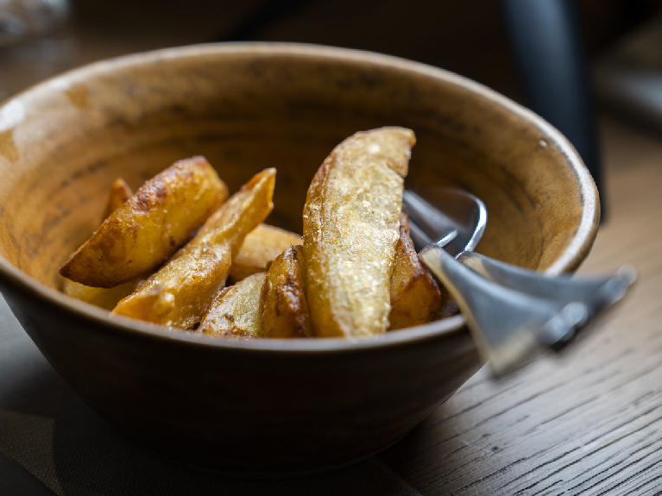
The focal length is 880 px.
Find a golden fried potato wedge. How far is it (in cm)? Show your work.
Location: (356, 232)
Endpoints: (338, 335), (371, 130)
Span in pixels = √((371 − 338)² + (335 − 130)²) = 208 px
True span ≈ 4.9 cm
Depth = focal length × true span ÷ span in pixels = 880 × 4.9 ÷ 208 = 20.7 cm
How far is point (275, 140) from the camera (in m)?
0.288
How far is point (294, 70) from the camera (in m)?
0.283
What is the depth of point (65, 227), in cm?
25.7
